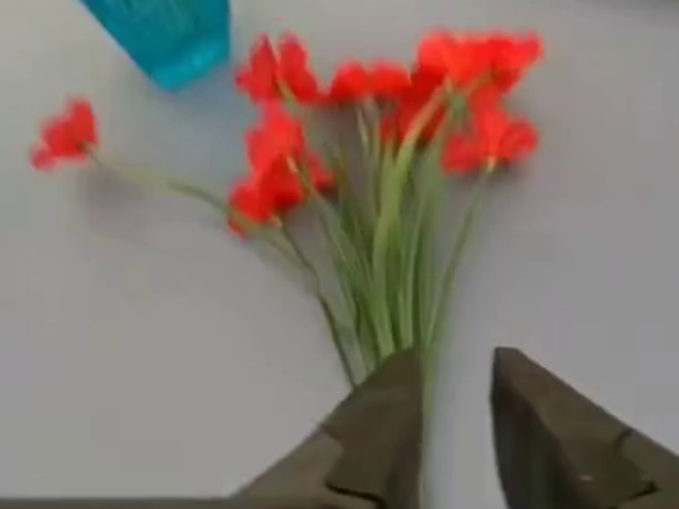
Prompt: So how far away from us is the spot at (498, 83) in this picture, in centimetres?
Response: 27.4 centimetres

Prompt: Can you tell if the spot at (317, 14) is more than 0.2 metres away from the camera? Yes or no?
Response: yes

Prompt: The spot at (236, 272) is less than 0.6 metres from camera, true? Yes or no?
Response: yes

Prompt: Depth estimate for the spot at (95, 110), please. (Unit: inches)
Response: 13.4 inches

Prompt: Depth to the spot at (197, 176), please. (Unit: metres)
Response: 0.301 metres

